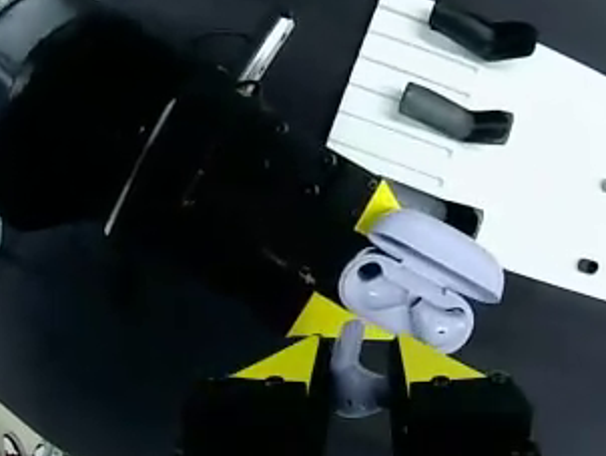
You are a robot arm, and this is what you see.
Relative to the camera, is the spot at column 390, row 211 nearer than the spot at column 143, row 332?
[A] Yes
[B] No
A
Looking at this photo, what's the depth of the spot at column 376, row 149?
[A] 26 centimetres
[B] 16 centimetres
A
Which object lies further away from the lens, the spot at column 328, row 15 or the spot at column 49, row 414?
[A] the spot at column 328, row 15
[B] the spot at column 49, row 414
B
Determine the distance from the spot at column 390, row 211 to the spot at column 376, row 149.
[A] 21 centimetres
[B] 9 centimetres
[C] 14 centimetres
[D] 33 centimetres
C
Which is closer to where the photo was taken from, the spot at column 432, row 89 or the spot at column 135, row 348?
[A] the spot at column 432, row 89
[B] the spot at column 135, row 348
A
